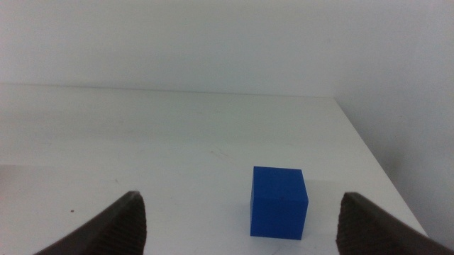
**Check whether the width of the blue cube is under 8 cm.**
yes

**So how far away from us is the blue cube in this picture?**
28.6 cm

